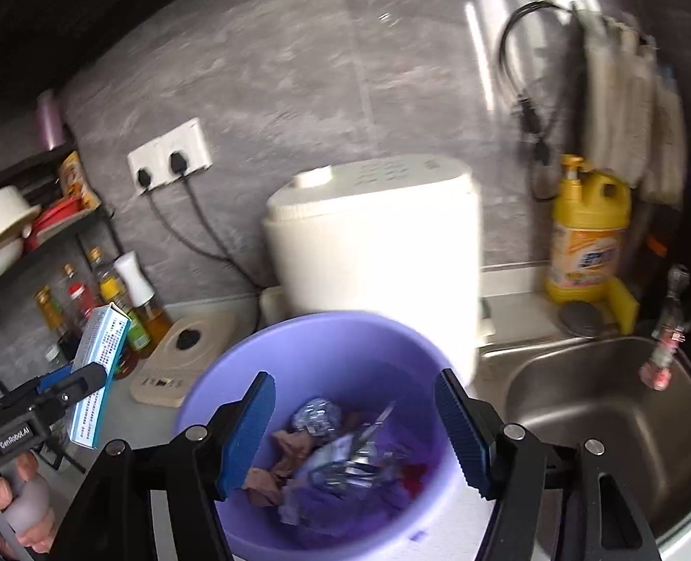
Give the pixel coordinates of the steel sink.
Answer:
(612,401)

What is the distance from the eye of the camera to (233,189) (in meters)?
0.448

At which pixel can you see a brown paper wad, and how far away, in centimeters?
[295,449], 24.3 centimeters

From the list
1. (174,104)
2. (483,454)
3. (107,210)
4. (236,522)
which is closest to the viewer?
(483,454)

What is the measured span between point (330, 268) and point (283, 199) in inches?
2.94

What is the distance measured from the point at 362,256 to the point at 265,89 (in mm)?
322

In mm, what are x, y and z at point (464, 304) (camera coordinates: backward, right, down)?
(-253, 106, 20)

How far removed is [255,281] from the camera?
533 mm

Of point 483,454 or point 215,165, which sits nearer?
point 483,454

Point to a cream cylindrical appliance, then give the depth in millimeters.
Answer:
[378,245], 220 millimeters

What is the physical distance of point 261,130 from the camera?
396mm

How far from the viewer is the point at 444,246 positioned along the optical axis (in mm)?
221

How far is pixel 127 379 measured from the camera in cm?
46.8

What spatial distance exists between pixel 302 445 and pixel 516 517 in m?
0.242

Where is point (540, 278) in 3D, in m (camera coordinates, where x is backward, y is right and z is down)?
(-0.445, 0.340, -0.007)

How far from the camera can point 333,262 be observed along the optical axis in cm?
23.3

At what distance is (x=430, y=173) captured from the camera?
23.8 centimetres

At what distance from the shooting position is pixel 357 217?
0.694ft

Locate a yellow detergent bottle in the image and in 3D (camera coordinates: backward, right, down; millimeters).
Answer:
(588,235), at (-330, 355, -72)

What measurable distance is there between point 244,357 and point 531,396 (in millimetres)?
403

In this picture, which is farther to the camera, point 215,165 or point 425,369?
point 215,165
